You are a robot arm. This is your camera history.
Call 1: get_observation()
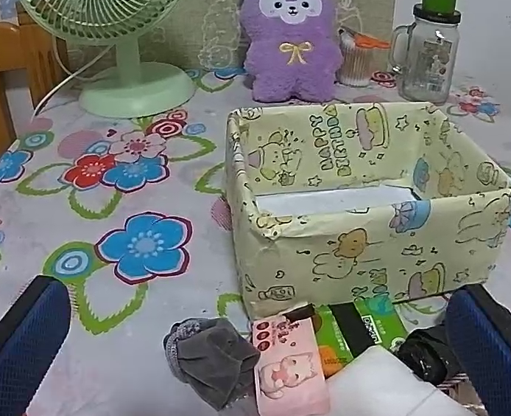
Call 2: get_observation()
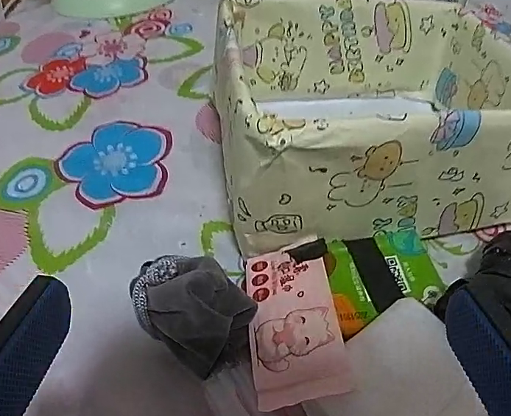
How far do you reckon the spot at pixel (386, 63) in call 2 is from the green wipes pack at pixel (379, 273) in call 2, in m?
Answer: 0.185 m
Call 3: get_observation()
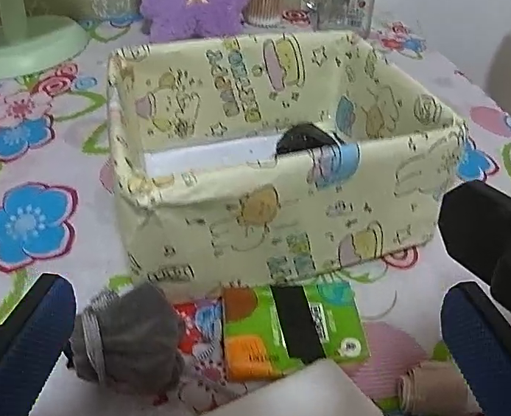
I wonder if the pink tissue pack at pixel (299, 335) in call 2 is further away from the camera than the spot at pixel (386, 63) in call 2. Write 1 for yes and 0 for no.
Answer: 0
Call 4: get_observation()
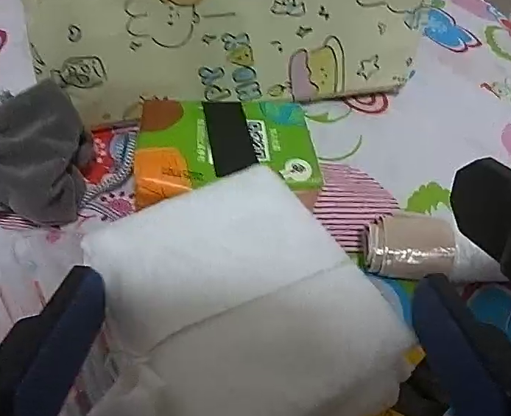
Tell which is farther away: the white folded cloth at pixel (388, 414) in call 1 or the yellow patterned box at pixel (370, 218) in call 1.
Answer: The yellow patterned box
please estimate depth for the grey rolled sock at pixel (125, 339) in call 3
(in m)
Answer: 0.208 m
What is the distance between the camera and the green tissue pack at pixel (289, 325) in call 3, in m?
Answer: 0.233 m
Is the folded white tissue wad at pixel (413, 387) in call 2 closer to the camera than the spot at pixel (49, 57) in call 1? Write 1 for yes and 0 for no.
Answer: 1
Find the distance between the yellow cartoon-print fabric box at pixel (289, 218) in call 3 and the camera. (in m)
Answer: 0.229 m
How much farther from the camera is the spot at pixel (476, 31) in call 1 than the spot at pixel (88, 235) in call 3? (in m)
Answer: 0.405 m
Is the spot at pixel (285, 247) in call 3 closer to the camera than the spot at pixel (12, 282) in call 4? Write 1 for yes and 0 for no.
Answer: 0
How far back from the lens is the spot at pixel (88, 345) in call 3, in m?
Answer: 0.201 m
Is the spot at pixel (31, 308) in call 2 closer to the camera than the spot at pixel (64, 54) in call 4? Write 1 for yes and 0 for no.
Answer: 1
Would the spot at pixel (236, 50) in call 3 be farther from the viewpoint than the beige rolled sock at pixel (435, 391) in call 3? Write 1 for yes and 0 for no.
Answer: 1
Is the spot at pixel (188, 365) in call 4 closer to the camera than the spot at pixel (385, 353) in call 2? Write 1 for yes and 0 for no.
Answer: 1
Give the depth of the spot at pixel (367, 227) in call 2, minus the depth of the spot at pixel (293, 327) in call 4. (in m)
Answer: 0.139 m
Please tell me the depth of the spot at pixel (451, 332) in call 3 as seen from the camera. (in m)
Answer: 0.101 m
